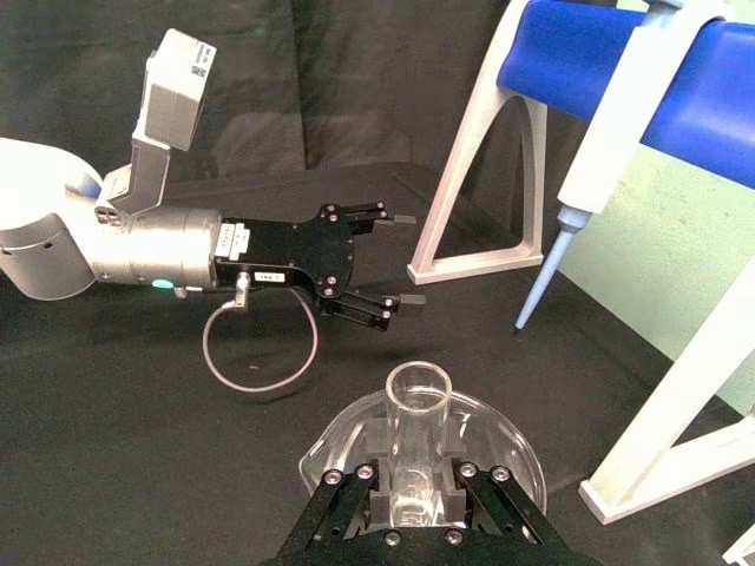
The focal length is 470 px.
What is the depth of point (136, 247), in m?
0.302
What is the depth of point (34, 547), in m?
0.269
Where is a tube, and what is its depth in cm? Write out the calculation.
Pixel: (418, 388)
Opposite edges: (389, 444), (445, 444)
Size in pixels = 445 - 389 = 56 px
True size ≈ 1.7 cm
Distance = focal length × true size / size in pixels = 470 × 1.7 / 56 = 14.3 cm
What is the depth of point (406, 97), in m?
0.755
